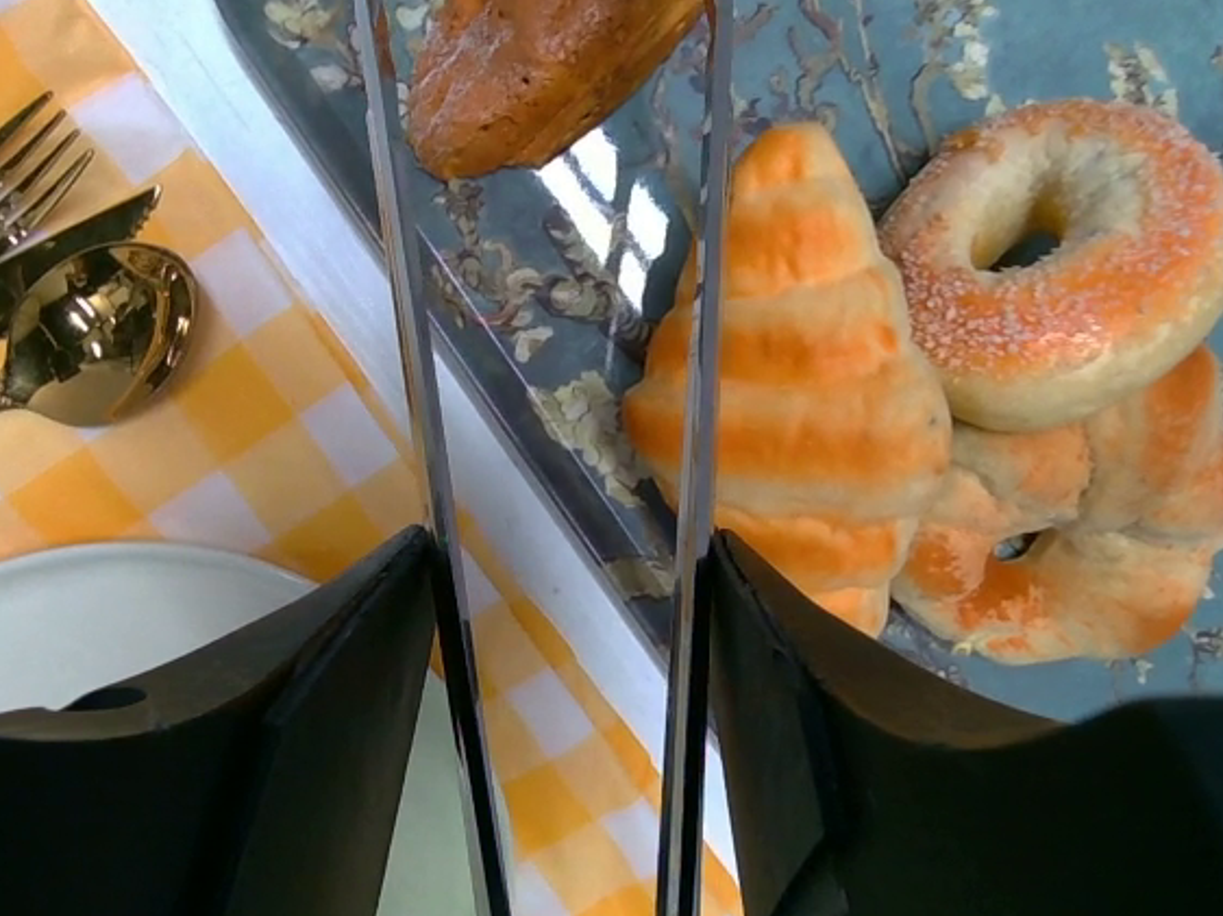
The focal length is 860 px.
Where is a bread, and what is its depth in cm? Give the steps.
Pixel: (564, 9)
Opposite edges: (423, 48), (673, 48)
Size in the image = 673 − 423 = 250 px
Real size ≈ 6.9 cm
Distance from the camera = focal length × real size / size in the image = 860 × 6.9 / 250 = 23.7 cm
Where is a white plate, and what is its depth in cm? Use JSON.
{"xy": [42, 629], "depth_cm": 23.5}
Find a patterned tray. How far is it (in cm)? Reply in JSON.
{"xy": [897, 31], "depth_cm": 25.2}
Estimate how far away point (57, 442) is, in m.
0.234
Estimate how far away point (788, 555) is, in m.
0.206
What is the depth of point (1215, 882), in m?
0.031
